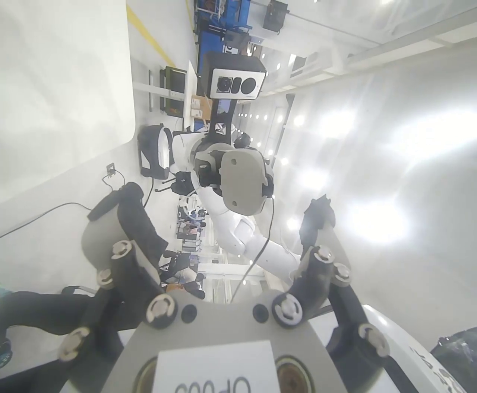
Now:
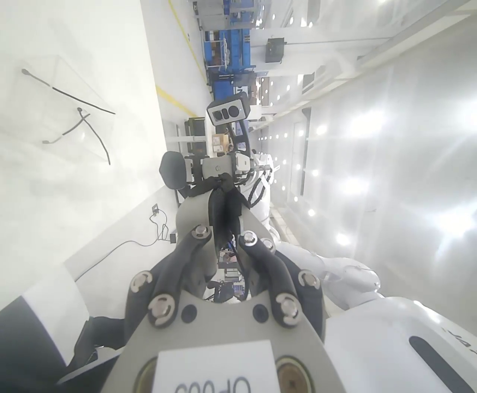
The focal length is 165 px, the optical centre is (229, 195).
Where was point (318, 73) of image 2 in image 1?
[310, 59]
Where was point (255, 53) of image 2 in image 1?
[254, 12]
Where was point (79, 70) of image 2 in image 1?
out of view
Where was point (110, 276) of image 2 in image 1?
[43, 242]
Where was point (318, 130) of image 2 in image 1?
[296, 120]
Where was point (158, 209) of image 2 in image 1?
[115, 170]
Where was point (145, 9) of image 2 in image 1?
out of view
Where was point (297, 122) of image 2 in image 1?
[279, 107]
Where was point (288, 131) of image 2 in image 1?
[269, 113]
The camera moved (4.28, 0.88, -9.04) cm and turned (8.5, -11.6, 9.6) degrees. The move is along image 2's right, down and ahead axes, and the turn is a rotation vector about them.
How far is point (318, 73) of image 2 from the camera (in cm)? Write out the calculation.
Match in image 1: (310, 59)
Lens distortion: small
Without the rotation = (310, 59) rotated by (-8.5, 11.6, -9.6) degrees = (321, 71)
Disparity in x = 321 - 318 = 3 px, too small to triangulate
Depth by eye ≈ 474.6 cm
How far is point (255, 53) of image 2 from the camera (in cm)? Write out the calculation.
Match in image 1: (254, 12)
Lens distortion: small
Without the rotation = (254, 12) rotated by (-8.5, 11.6, -9.6) degrees = (257, 51)
Disparity in x = 257 - 255 = 2 px, too small to triangulate
Depth by eye ≈ 455.5 cm
